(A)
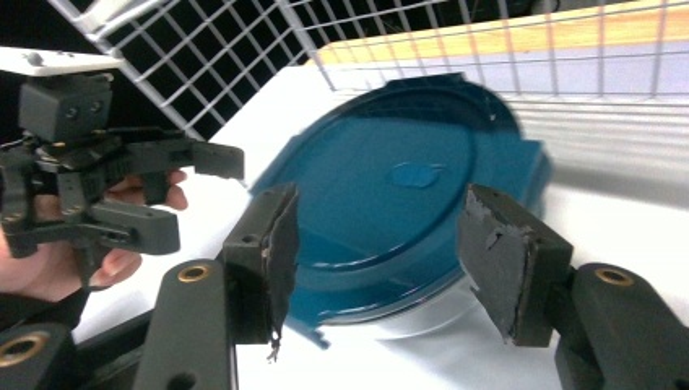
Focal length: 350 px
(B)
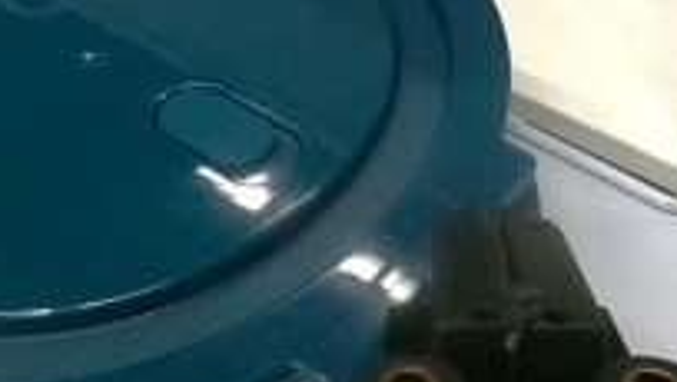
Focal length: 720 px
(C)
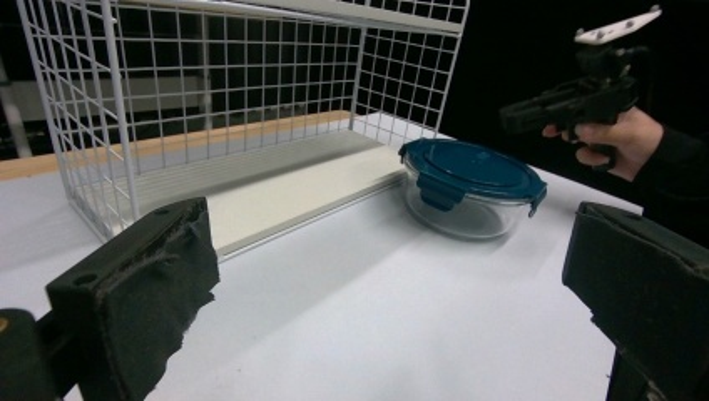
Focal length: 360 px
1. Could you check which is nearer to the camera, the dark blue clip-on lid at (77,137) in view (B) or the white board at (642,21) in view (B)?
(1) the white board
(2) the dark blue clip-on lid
(2) the dark blue clip-on lid
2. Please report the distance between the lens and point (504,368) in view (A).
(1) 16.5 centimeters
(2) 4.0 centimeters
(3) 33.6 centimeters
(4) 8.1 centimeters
(1) 16.5 centimeters
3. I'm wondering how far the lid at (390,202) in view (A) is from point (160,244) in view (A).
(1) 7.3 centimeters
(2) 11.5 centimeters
(2) 11.5 centimeters
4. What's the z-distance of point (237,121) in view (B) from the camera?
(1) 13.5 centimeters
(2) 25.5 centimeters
(1) 13.5 centimeters
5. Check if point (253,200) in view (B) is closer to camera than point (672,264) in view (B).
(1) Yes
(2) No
(1) Yes
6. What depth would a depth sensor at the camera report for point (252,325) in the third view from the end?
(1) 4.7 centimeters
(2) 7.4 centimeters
(2) 7.4 centimeters
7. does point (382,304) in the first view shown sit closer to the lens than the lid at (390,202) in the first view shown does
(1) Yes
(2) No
(1) Yes
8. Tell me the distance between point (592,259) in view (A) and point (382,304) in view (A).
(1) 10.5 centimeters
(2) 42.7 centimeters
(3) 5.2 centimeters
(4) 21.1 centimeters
(1) 10.5 centimeters
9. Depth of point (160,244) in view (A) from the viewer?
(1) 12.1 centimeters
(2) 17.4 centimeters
(2) 17.4 centimeters
